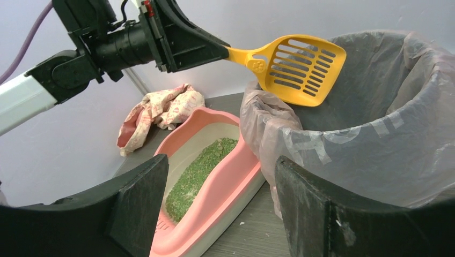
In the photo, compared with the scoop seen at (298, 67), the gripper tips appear lower.
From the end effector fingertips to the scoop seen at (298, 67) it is 27 centimetres.
